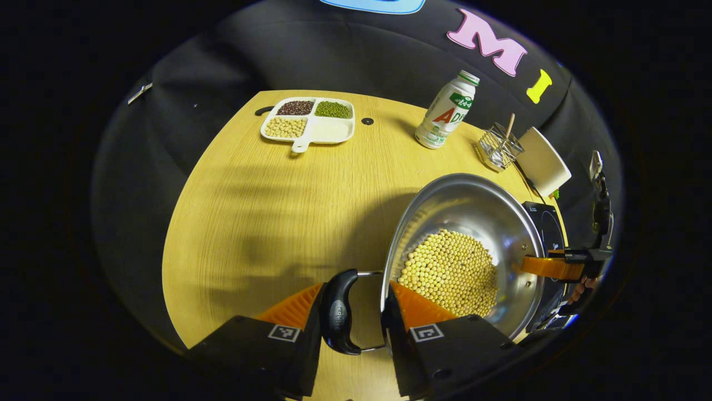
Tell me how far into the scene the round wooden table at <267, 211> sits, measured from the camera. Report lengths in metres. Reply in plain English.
0.195 metres or so.

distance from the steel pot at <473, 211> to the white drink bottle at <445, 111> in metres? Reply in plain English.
About 0.196 metres.

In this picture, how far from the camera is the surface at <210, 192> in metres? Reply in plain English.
That's 0.187 metres.

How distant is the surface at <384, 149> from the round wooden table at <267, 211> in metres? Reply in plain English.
approx 0.220 metres

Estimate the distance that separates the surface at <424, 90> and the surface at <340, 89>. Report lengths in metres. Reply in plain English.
It's about 0.279 metres.

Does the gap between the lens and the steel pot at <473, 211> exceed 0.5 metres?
no

